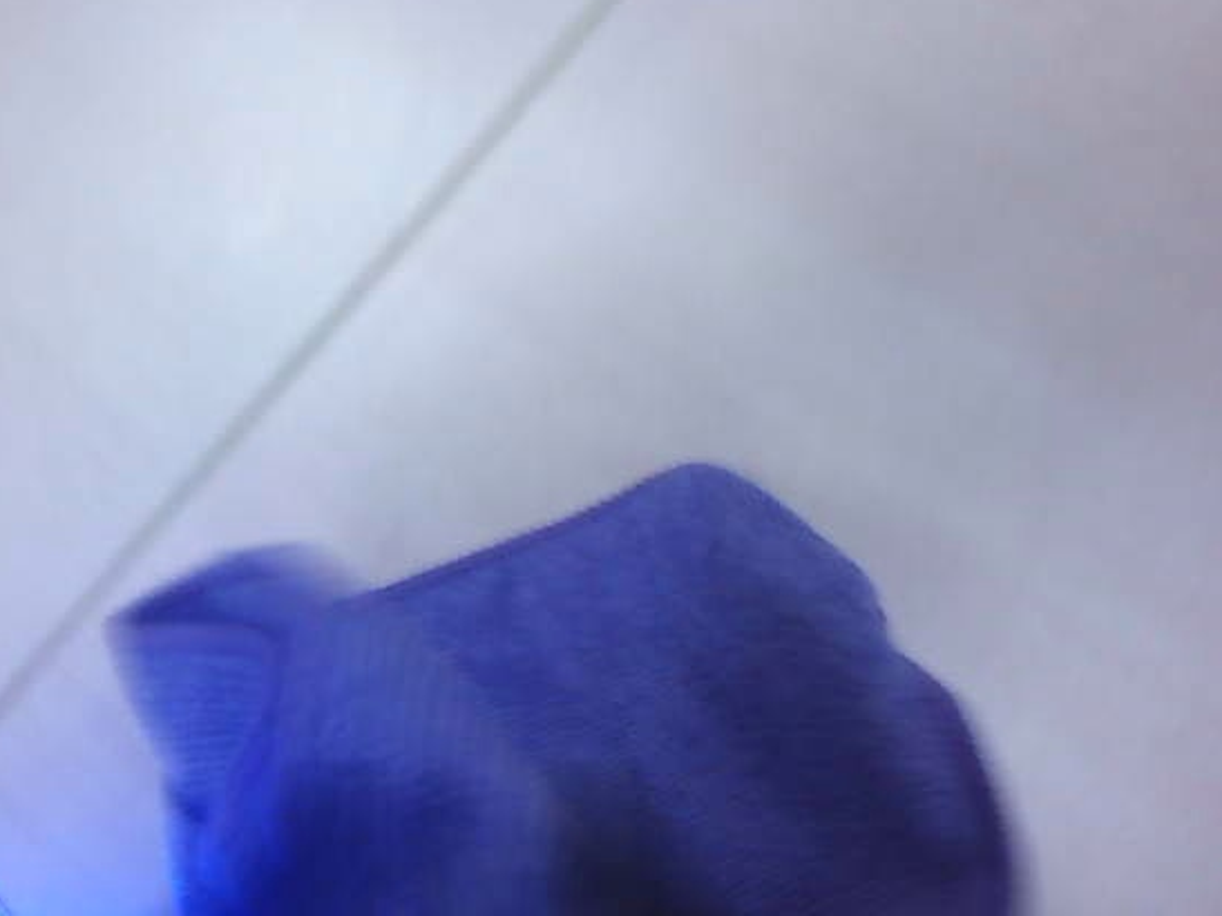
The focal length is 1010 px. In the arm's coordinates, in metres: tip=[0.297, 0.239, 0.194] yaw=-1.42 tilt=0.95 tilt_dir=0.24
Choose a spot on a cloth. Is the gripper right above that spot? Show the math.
Cloth: at (648, 704)
Spot straight below the gripper: (602, 788)
Offset right in the image ~ 0.010 m
Offset up in the image ~ 0.018 m
Image right, in the arm's axes = (cos(yaw), sin(yaw)) = (cos(-1.42), sin(-1.42)) = (0.150, -0.989)
Image up, in the arm's axes = (-sin(yaw), cos(yaw)) = (0.989, 0.150)
Move = offset right * image right + offset up * image up = 0.010 * (0.150, -0.989) + 0.018 * (0.989, 0.150) = (0.019, -0.007) m
New position = tip + move = (0.297, 0.239) + (0.019, -0.007) = (0.316, 0.232) m
Length of the move = sqrt(0.019**2 + (-0.007)**2) = 0.02025 m
Lined up (within 0.02 m)? 0.02025 >= 0.02, so no
